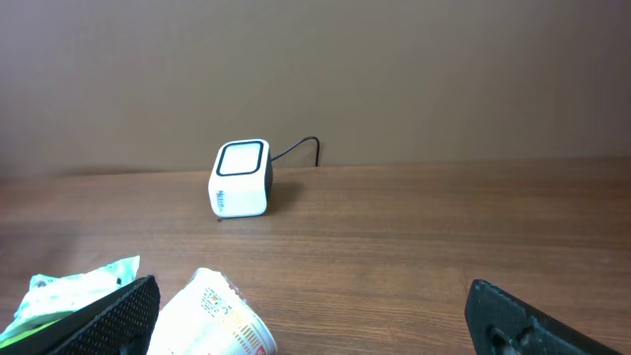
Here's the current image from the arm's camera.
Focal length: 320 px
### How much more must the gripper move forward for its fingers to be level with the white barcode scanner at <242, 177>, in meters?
0.373

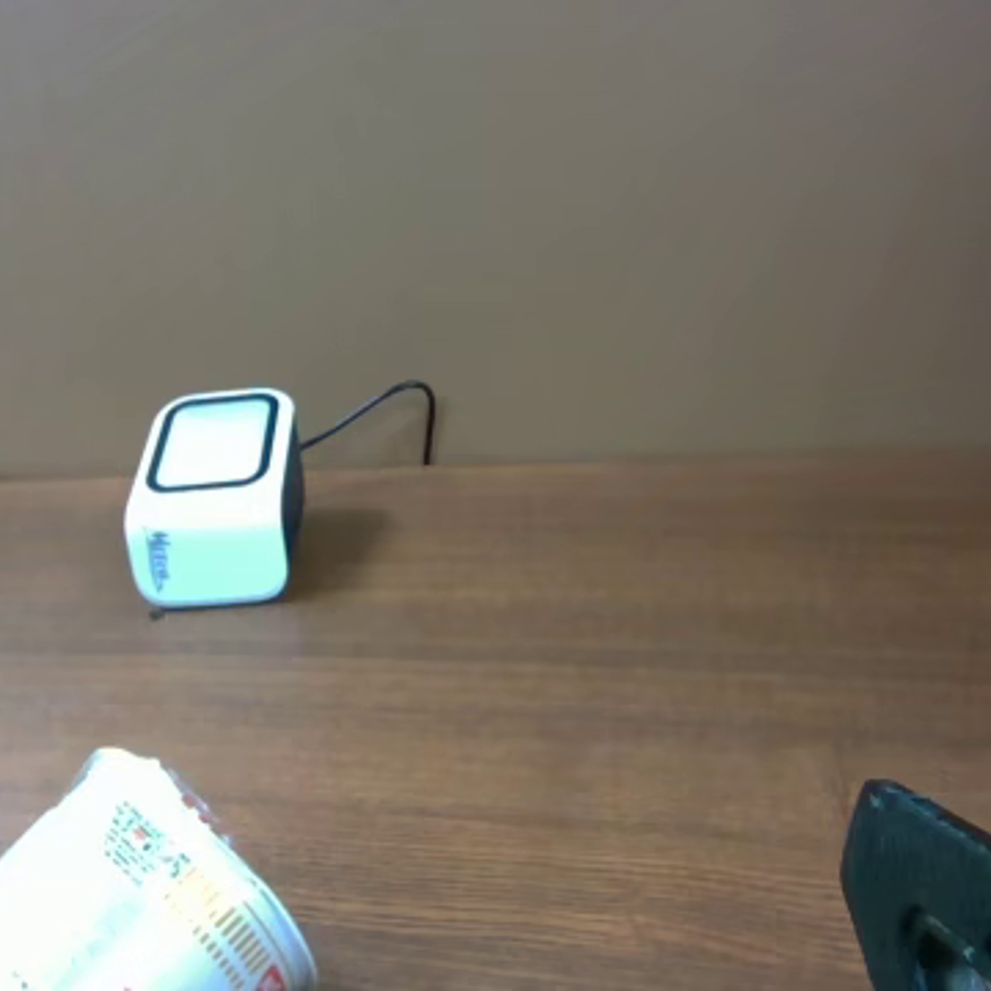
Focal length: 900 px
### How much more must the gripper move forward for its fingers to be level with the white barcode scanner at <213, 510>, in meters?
0.364

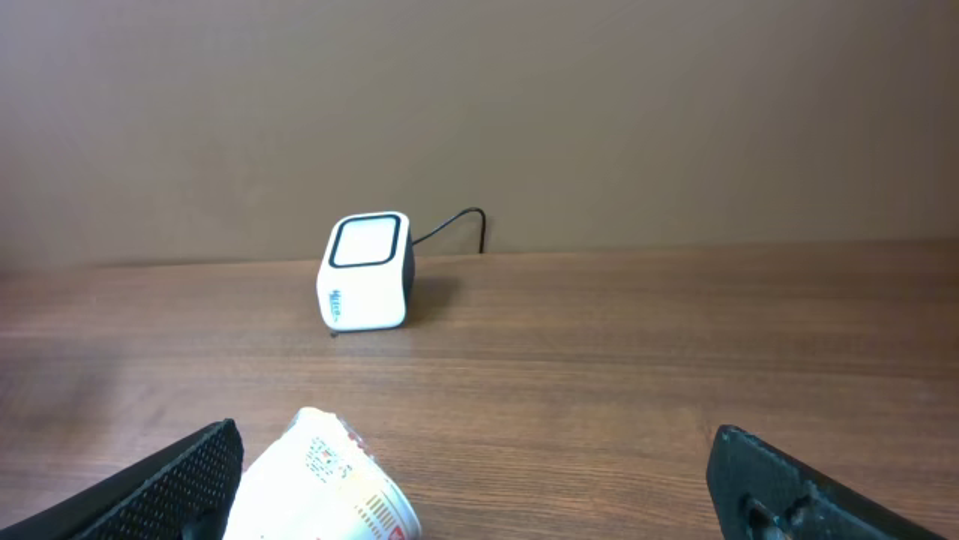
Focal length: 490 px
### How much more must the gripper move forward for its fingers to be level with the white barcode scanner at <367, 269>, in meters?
0.372

